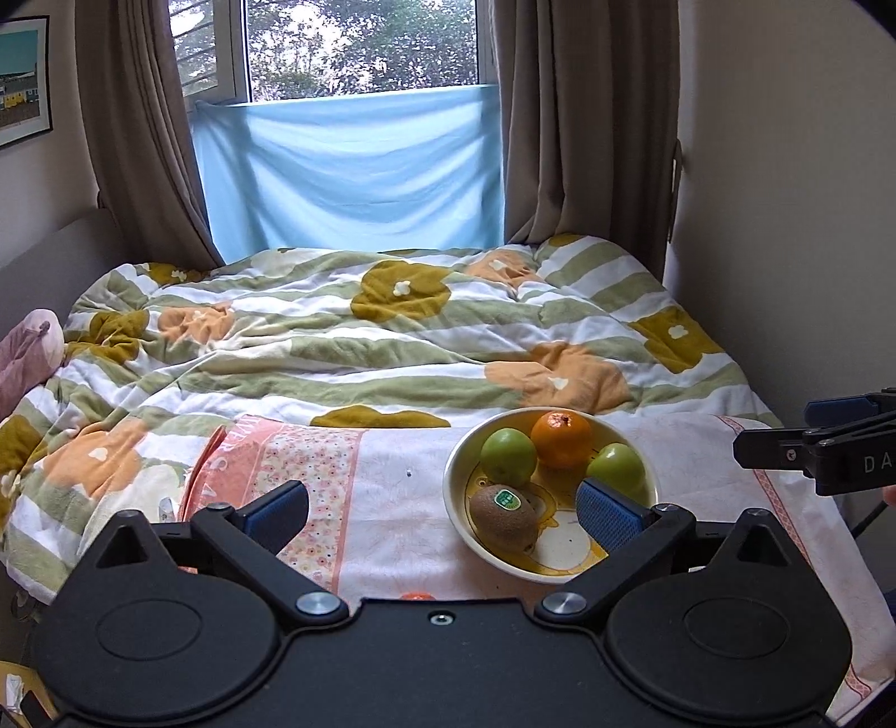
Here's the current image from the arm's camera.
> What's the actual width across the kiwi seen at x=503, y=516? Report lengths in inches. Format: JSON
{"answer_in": 2.0}
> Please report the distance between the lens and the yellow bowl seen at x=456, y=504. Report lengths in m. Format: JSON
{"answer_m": 0.351}
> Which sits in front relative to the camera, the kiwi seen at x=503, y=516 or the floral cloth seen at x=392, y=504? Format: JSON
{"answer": "kiwi"}
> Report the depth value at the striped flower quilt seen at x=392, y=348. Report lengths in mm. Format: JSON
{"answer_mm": 889}
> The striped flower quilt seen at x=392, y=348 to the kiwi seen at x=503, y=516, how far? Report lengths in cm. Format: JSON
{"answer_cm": 61.9}
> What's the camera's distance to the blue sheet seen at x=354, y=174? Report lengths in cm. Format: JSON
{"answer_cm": 137.3}
